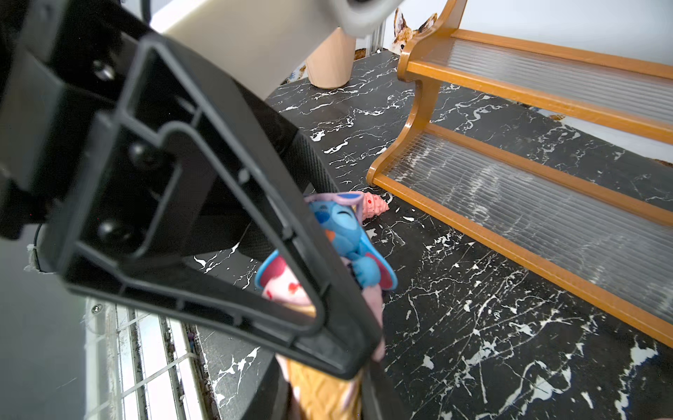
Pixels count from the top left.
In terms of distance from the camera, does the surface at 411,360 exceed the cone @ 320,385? Yes.
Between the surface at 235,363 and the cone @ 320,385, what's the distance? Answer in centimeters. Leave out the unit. 21.8
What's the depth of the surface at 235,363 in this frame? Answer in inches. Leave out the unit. 9.3
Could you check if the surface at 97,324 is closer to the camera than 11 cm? No.
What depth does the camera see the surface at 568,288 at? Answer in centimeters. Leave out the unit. 25.0
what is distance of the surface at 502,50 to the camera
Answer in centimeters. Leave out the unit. 29.2
